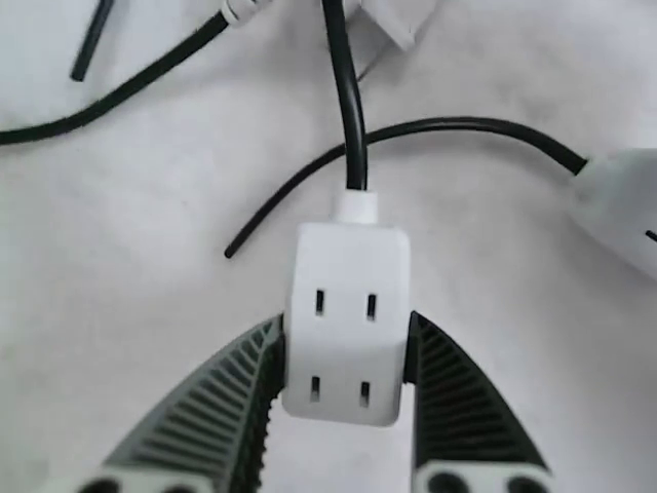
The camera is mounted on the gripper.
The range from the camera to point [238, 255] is 14.7 cm.
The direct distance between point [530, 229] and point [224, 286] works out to 9.6 cm.
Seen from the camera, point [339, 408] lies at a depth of 10.7 cm.
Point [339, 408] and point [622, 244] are 9.8 cm apart.
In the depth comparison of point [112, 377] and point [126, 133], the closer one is point [126, 133].
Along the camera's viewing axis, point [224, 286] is 15.0 cm out.
